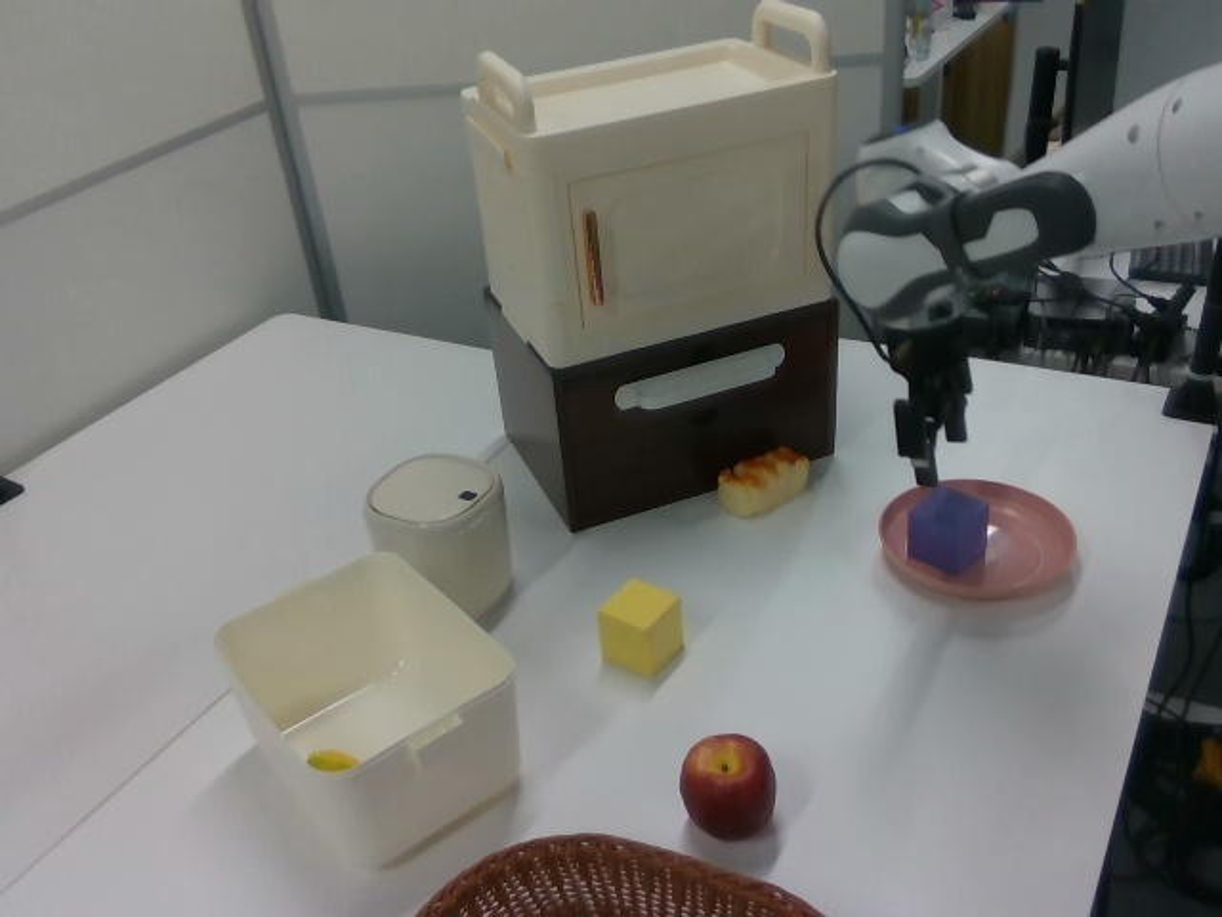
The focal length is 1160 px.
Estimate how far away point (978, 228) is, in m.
0.85
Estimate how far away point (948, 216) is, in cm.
87.4
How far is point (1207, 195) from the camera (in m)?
0.72
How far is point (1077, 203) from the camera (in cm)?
78.7
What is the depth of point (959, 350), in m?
1.11
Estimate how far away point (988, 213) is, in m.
0.84
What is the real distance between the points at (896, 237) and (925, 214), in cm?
3.5
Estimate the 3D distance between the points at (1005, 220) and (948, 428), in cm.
42.3
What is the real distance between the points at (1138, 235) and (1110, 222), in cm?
2.2
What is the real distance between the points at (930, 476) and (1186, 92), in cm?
48.9
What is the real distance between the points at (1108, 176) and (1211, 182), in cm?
7.4
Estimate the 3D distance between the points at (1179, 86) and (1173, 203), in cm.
7.3
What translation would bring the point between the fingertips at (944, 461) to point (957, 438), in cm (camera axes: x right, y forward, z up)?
2.2, 2.8, 2.4
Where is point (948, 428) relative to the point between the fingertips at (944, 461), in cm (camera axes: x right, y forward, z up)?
1.2, 2.8, 3.4
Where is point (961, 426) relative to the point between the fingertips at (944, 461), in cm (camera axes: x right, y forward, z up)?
2.3, 1.9, 3.6
